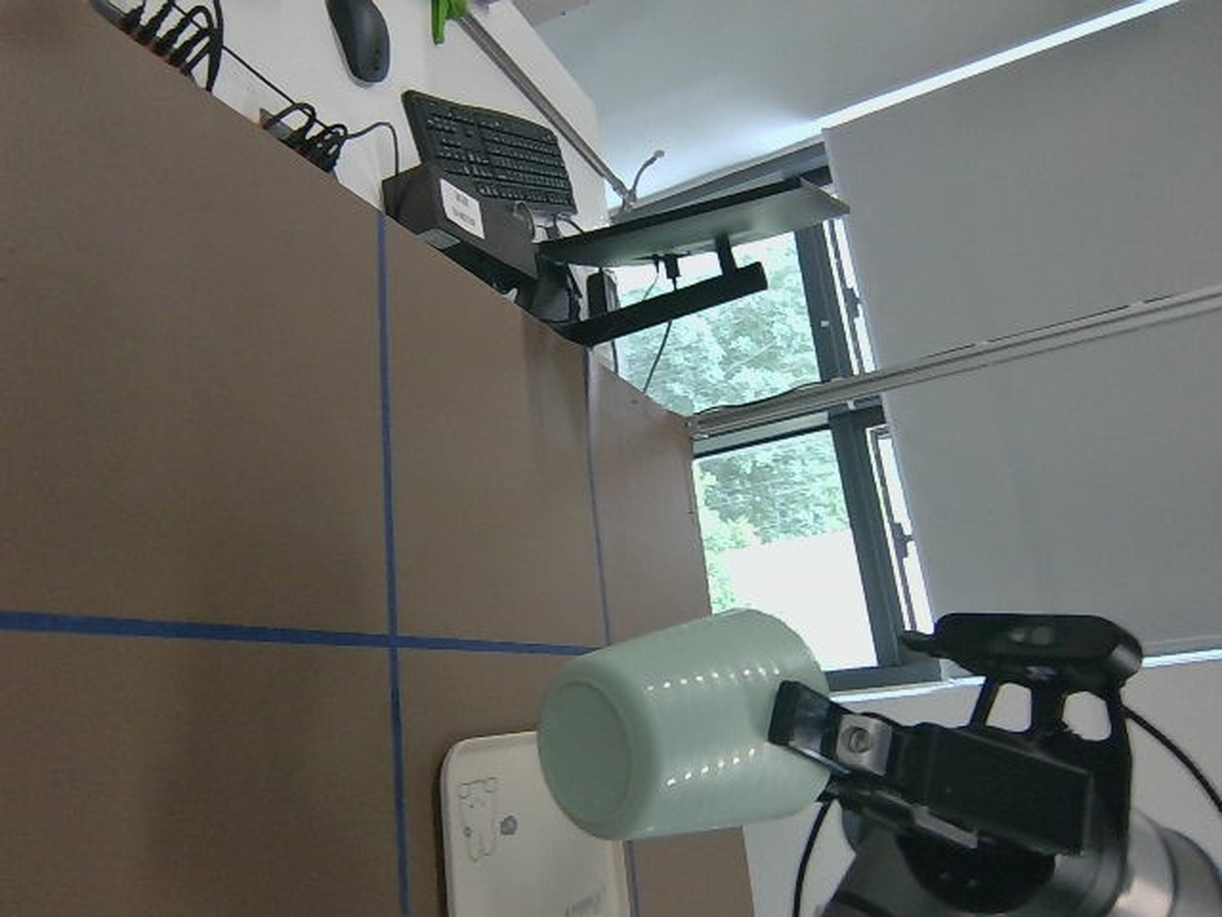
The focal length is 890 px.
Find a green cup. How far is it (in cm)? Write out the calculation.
Position in the image: (655, 749)
Opposite edges: (666, 629), (703, 830)
Size in the image = √((703 − 666)² + (830 − 629)²) = 204 px
True size ≈ 7.2 cm
Depth = focal length × true size / size in the image = 890 × 7.2 / 204 = 31.4 cm
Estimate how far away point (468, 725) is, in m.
0.787
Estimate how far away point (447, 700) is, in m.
0.769
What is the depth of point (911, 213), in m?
2.552
